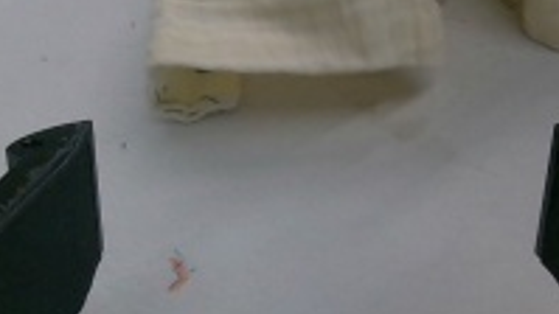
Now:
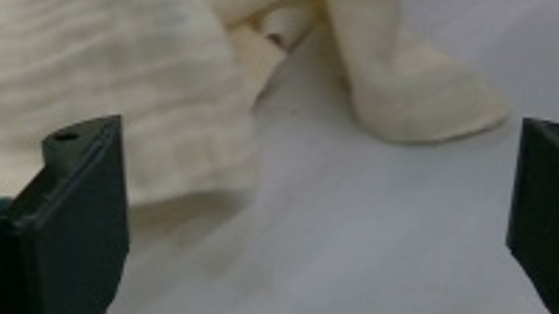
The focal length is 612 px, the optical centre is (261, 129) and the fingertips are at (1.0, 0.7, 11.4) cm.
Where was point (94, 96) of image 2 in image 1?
out of view
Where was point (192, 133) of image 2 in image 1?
[404, 13]
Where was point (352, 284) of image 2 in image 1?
[526, 159]
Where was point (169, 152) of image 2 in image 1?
[386, 29]
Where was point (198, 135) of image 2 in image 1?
[408, 16]
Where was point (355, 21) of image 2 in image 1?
out of view
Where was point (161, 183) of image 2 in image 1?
[378, 54]
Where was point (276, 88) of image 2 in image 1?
out of view
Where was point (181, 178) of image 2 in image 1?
[393, 51]
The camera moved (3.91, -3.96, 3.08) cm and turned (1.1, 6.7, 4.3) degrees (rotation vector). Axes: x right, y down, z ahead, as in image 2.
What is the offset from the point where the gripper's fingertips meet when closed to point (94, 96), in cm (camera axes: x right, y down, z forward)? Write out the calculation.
Same point in image 1: out of view, so can't triangulate
Depth ≈ 18.6 cm
Right of the camera = (x - centre x) * depth / focal length = (94 - 261) * 18.6 / 612 = -5.1 cm
Down from the camera = (y - centre y) * depth / focal length = (96 - 129) * 18.6 / 612 = -1.0 cm
From the fingertips = (right, down, depth) - fingertips = (-5.1, -1.0, 18.6) - (1.0, 0.7, 11.4) = (-6.1, -1.7, 7.2) cm
Would the fingertips close on that exact spot? no
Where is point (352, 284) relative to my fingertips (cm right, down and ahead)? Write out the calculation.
Same point in image 1: (526, 159)
Lens distortion: small
With the camera's turn undone = (526, 159) rotated by (-1.1, -6.7, -4.3) degrees = (447, 153)
Disparity in y = 153 - 284 = -131 px
Pixels from centre = 153 - 129 = 24 px
Depth = (focal length * move down - pixels from centre * move ahead) / disparity = (612 * (-3.96) - 24 * 3.08) / (-131) = (-2423.52 - 73.92) / (-131) = -2497.44 / (-131) = 19.1 cm
Right of the camera = (x - centre x) * depth / focal length = (352 - 261) * 19.1 / 612 = 2.8 cm
Down from the camera = (y - centre y) * depth / focal length = (284 - 129) * 19.1 / 612 = 4.8 cm
From the fingertips = (right, down, depth) - fingertips = (2.8, 4.8, 19.1) - (1.0, 0.7, 11.4) = (1.8, 4.1, 7.7) cm
Would the fingertips close on that exact spot? no
